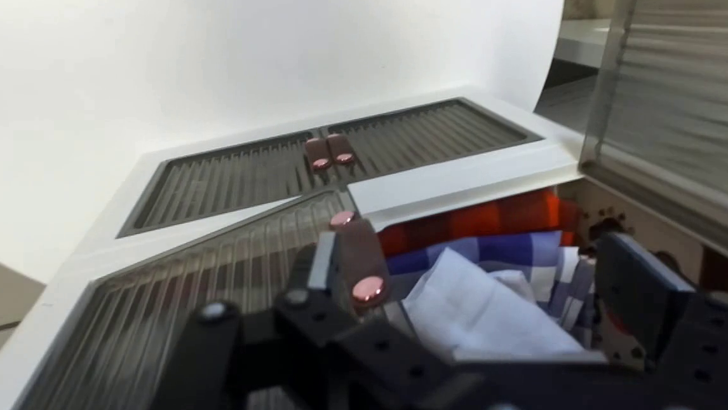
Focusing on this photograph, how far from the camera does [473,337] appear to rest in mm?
358

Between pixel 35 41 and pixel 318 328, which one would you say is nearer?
pixel 318 328

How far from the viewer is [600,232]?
0.372 m

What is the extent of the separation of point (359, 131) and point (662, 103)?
0.362 metres

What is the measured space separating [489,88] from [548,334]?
45.0cm

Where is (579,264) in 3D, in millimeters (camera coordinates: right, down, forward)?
(187, 51, 398)

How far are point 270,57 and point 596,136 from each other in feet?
1.427

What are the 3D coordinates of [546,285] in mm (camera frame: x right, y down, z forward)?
(159, 71, 404)

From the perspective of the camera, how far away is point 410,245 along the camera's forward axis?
1.341 ft

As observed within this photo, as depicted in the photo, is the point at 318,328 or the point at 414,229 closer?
the point at 318,328

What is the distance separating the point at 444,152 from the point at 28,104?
1.721 feet

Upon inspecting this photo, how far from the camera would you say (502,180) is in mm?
398

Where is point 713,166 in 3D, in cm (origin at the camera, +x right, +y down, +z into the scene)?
(21.1, -2.3, 27.4)

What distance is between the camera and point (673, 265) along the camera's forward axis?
0.308 metres

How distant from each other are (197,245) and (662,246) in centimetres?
34.3

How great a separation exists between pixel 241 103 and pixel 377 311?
49.7 cm

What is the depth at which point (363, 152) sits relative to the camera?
52.7 cm

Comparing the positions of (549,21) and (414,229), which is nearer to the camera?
(414,229)

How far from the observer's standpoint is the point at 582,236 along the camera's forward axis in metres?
0.402

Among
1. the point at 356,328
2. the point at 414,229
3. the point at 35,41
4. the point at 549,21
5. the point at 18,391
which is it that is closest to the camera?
the point at 356,328

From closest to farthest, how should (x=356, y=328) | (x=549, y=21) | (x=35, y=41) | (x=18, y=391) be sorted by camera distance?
(x=356, y=328) < (x=18, y=391) < (x=35, y=41) < (x=549, y=21)

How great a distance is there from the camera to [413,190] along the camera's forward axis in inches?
16.22

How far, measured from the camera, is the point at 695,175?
0.286 m
